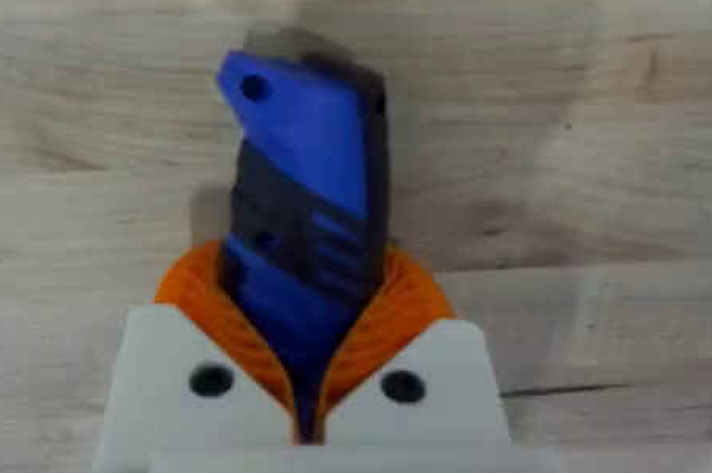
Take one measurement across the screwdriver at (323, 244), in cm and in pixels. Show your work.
Real span ≈ 5.2 cm
Endpoints: (225, 248), (387, 242)
Span in pixels = √((387 − 225)² + (248 − 242)²) = 162 px
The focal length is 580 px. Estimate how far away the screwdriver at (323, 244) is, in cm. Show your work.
Depth = focal length × real span ÷ span in pixels = 580 × 5.2 ÷ 162 = 18.6 cm
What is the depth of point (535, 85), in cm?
18.8
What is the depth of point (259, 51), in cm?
18.1
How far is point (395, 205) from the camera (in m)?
0.204
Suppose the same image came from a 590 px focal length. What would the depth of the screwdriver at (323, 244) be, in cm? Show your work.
Depth = focal length × real span ÷ span in pixels = 590 × 5.2 ÷ 162 = 18.9 cm
